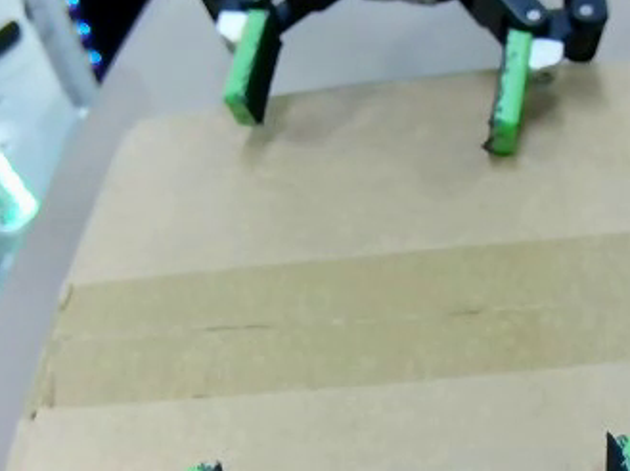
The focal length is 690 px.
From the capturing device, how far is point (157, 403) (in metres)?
0.182

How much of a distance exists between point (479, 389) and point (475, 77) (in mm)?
144

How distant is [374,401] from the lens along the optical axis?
0.169 meters

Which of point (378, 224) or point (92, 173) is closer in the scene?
point (378, 224)

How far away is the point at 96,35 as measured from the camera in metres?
1.975

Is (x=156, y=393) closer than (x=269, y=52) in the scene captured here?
Yes

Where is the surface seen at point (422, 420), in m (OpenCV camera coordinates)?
(0.025, 0.044, 0.159)

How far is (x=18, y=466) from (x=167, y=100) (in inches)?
14.40

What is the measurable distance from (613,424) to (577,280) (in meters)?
0.049

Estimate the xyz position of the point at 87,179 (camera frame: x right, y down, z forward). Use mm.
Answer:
(-154, -40, 455)

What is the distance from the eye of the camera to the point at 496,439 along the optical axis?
150mm

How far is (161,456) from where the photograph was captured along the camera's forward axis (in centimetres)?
17.0

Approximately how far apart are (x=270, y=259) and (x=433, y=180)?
0.059m

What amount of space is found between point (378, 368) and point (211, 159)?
11.6 cm

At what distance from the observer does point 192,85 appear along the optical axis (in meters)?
0.510

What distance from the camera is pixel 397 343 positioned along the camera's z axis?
7.11 inches

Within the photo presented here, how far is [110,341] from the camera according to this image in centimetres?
20.1

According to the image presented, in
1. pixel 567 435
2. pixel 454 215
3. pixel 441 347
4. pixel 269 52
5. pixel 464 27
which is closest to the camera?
pixel 567 435

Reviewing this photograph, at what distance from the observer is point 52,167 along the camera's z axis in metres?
0.646

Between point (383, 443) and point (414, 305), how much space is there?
1.75 inches

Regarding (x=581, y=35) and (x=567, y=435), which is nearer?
(x=567, y=435)

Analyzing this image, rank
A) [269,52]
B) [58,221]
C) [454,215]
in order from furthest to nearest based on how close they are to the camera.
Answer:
1. [58,221]
2. [269,52]
3. [454,215]

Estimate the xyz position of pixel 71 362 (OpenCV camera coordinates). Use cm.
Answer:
(-7.4, 3.7, 19.9)
